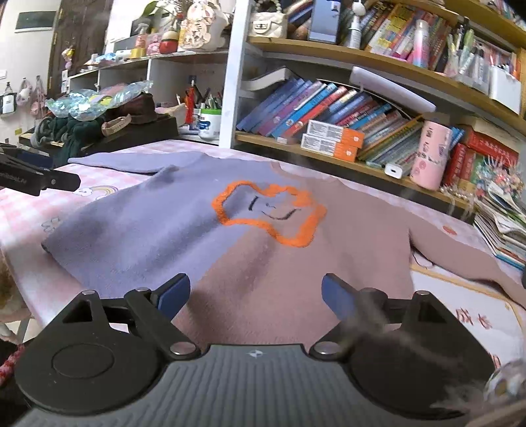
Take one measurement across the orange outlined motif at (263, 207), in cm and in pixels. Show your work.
True size ≈ 13.1 cm
Opposite edges: (220, 193), (317, 225)
Size in pixels = sqrt((317 - 220)^2 + (225 - 193)^2) = 102 px
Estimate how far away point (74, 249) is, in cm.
18.5
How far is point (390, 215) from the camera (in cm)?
36.3
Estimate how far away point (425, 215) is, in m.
0.430
